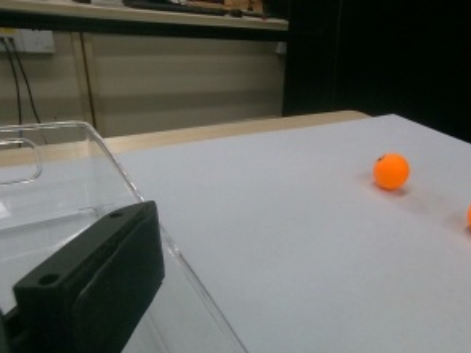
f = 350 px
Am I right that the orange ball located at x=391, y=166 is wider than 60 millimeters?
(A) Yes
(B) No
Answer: B
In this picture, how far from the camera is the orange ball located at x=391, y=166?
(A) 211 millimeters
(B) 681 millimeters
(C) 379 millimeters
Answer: C
